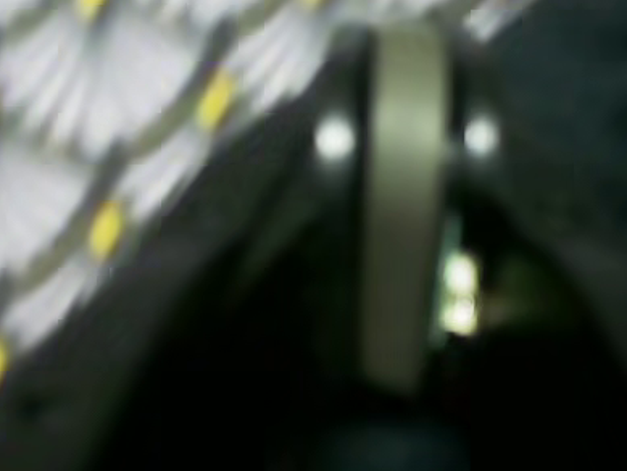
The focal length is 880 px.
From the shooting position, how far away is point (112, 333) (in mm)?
73

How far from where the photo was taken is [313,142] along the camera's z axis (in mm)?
96

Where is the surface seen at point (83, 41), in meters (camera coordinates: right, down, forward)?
(-0.034, -0.030, 0.132)

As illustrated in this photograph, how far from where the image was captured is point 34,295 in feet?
0.454

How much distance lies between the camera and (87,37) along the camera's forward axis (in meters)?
0.132

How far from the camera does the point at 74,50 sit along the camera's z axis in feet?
0.433

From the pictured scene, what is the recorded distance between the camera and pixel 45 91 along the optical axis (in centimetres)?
13.2

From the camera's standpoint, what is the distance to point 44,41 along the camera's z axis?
0.131 meters

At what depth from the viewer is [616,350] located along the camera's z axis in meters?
0.067

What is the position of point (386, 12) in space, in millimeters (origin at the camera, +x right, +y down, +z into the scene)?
(12, -37, 141)

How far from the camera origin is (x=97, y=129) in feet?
0.443

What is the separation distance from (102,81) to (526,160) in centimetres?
7.1

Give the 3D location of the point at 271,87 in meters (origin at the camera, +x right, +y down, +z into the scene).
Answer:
(-0.006, -0.024, 0.139)
